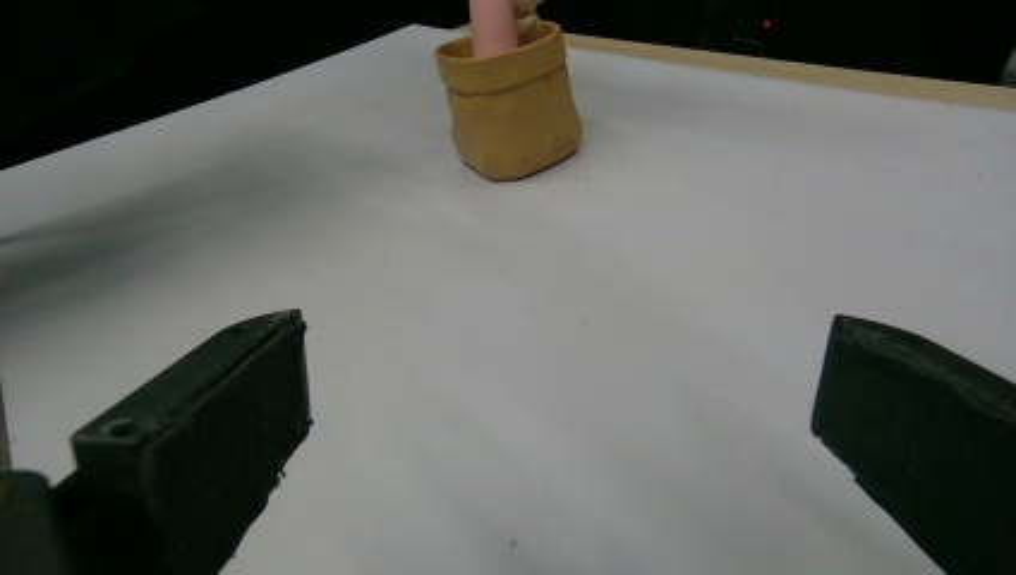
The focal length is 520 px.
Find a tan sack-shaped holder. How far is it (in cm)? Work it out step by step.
Pixel: (516, 125)
Edge pixels: (501, 56), (526, 176)
Size in the image = √((526 − 501)² + (176 − 56)²) = 123 px
Actual size ≈ 7.2 cm
Distance from the camera = focal length × actual size ÷ size in the image = 520 × 7.2 ÷ 123 = 30.4 cm
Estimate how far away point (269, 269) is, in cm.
30.0
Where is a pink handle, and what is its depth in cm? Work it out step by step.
Pixel: (494, 41)
Edge pixels: (474, 29), (514, 25)
Size in the image = √((514 − 474)² + (29 − 25)²) = 40 px
Actual size ≈ 2.5 cm
Distance from the camera = focal length × actual size ÷ size in the image = 520 × 2.5 ÷ 40 = 32.5 cm
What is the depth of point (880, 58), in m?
1.250
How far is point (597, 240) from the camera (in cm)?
26.8
